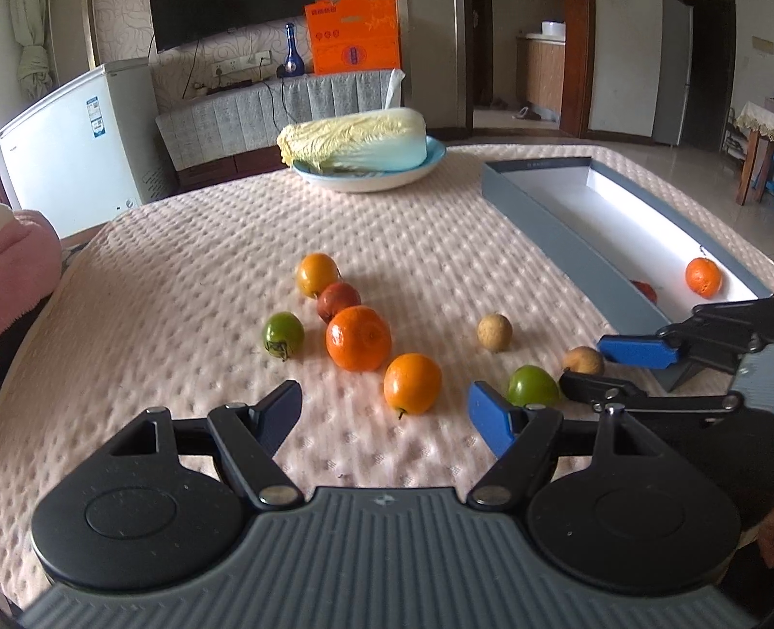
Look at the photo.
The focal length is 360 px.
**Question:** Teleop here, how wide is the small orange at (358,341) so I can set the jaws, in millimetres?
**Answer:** ~38mm

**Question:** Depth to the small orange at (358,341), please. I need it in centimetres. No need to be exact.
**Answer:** ~20cm

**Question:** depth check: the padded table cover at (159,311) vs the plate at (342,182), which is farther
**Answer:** The plate

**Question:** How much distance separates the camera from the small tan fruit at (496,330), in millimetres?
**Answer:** ~215mm

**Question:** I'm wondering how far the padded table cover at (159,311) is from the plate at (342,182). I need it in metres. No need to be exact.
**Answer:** ~0.24m

